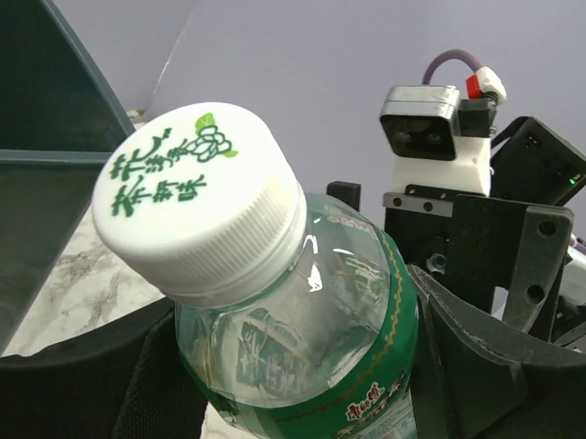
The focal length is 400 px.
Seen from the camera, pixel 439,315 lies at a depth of 92 millimeters.
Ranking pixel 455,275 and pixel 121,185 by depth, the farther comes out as pixel 455,275.
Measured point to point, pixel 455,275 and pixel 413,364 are 127 millimeters apart.
